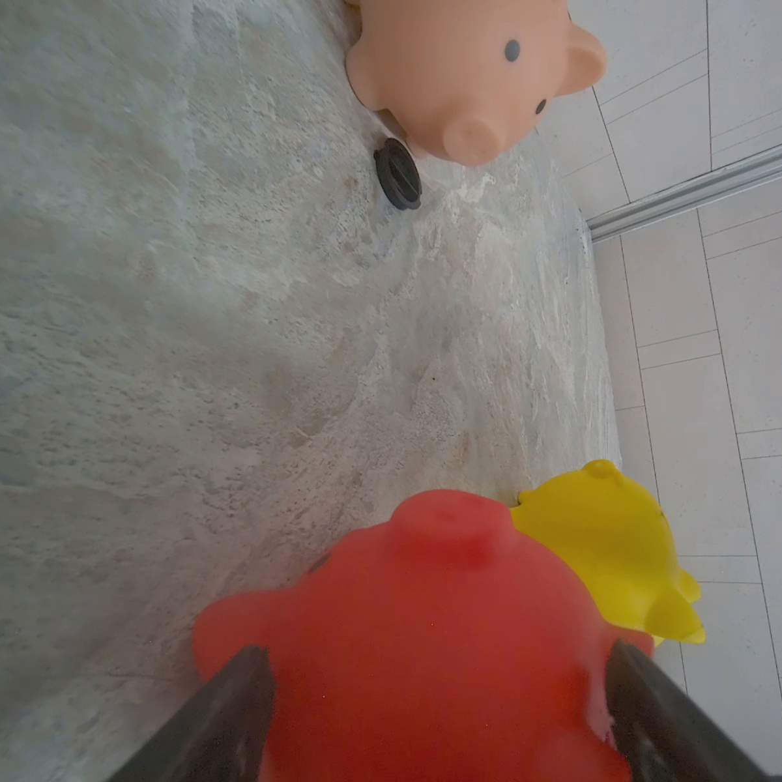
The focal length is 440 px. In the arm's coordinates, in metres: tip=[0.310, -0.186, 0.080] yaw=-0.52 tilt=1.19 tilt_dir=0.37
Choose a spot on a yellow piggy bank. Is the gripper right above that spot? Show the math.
Yellow piggy bank: at (610, 542)
Going straight down, the gripper lands at: (438, 658)
Offset right in the image ~ 0.196 m
Offset up in the image ~ 0.033 m
Image right, in the arm's axes = (cos(yaw), sin(yaw)) = (cos(-0.52), sin(-0.52)) = (0.868, -0.497)
Image up, in the arm's axes = (-sin(yaw), cos(yaw)) = (0.497, 0.868)
Move = offset right * image right + offset up * image up = 0.196 * (0.868, -0.497) + 0.033 * (0.497, 0.868) = (0.187, -0.069) m
Goal = tip + move = (0.310, -0.186) + (0.187, -0.069) = (0.497, -0.255) m
Length of the move = sqrt(0.187**2 + (-0.069)**2) = 0.199 m
Lined up (within 0.02 m)? 0.199 >= 0.02, so no
